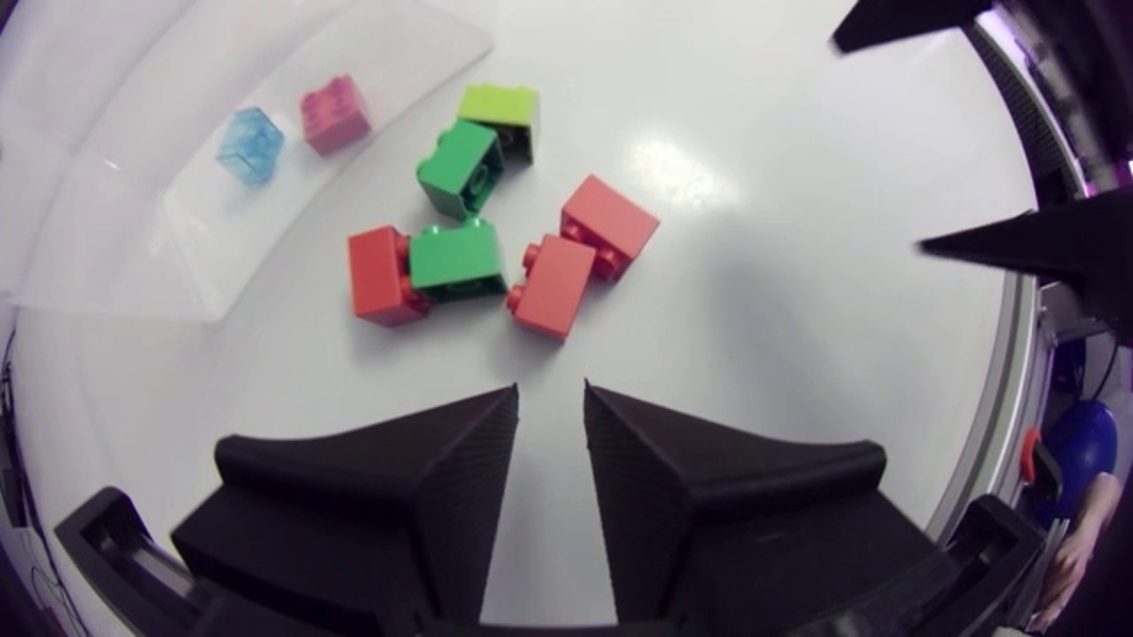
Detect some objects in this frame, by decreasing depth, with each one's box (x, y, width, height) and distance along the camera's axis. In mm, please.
- red toy brick: [301, 74, 69, 82]; 163 mm
- translucent blue toy brick: [216, 108, 67, 78]; 160 mm
- lime green toy brick: [459, 85, 81, 76]; 151 mm
- lime green toy brick: [418, 120, 85, 101]; 144 mm
- red toy brick: [559, 175, 100, 105]; 140 mm
- lime green toy brick: [409, 219, 97, 84]; 136 mm
- red toy brick: [506, 235, 91, 105]; 136 mm
- red toy brick: [349, 226, 79, 101]; 134 mm

